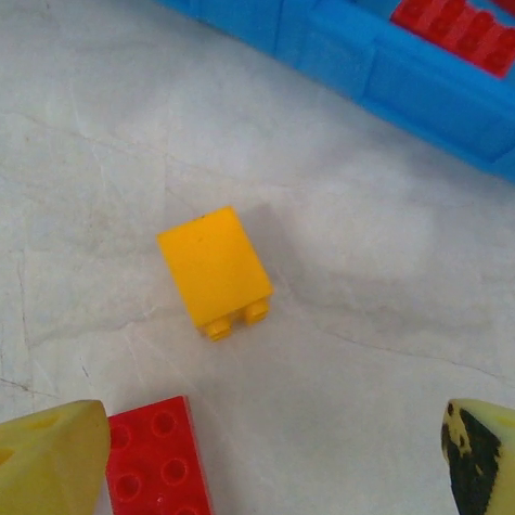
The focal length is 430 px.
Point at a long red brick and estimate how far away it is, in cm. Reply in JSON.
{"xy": [155, 461], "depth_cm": 14.9}
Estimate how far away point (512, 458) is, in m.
0.068
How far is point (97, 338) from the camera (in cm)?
17.7
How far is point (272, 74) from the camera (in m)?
0.221
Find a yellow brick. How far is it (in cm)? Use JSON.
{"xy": [215, 266], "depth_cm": 15.7}
